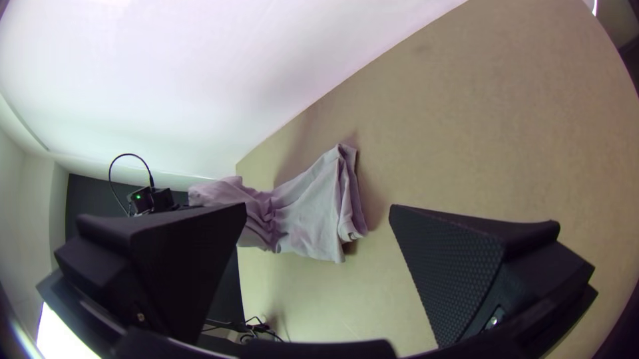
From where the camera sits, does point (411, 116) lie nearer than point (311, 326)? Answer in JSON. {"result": true}
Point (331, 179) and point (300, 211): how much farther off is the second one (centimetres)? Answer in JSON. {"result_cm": 6.7}
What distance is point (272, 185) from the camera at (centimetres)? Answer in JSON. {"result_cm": 67.2}
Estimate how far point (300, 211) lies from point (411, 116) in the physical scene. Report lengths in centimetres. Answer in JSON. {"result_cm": 31.1}
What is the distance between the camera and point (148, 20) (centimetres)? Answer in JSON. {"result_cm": 27.5}
